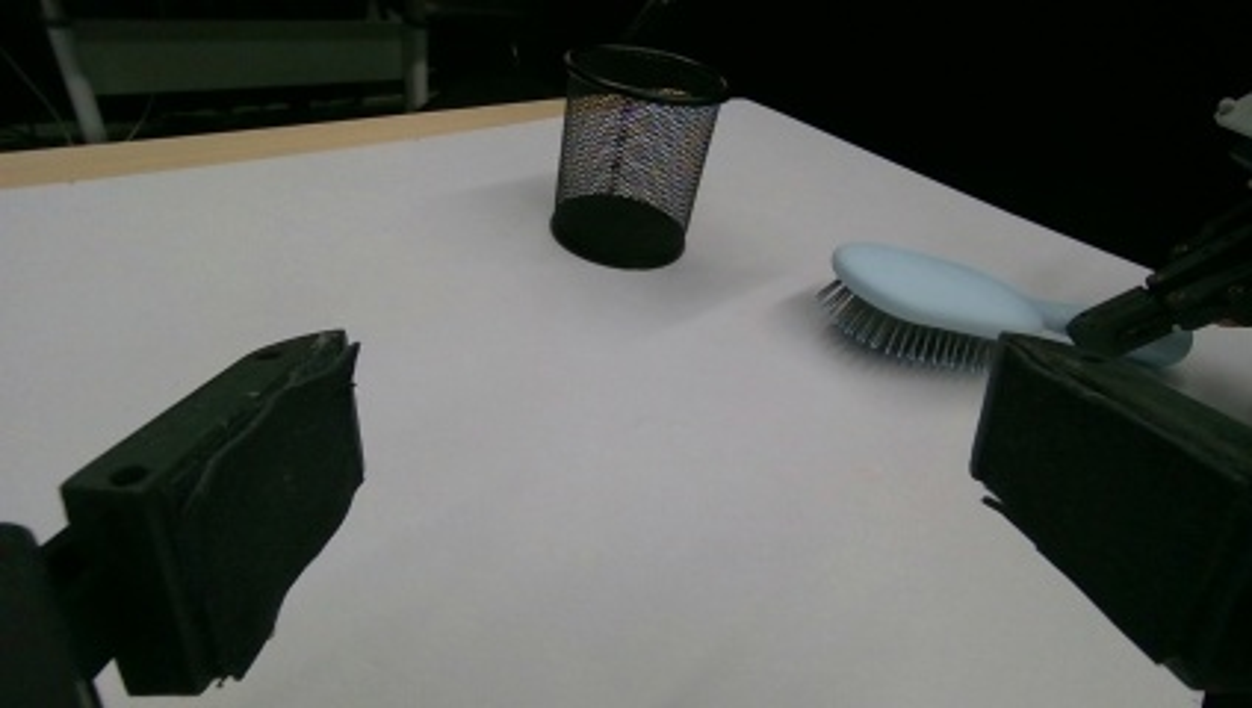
Does nudging the brush @ (913,305) on its left side, as the camera sees it, move it farther or closer, relative to the cup @ (645,95)?

Farther

Project the centers of the cup @ (645,95) and the brush @ (913,305) onto the image's horizontal axis. Which end of the resulting interval, left or right, comes from the brush @ (913,305)?

Right

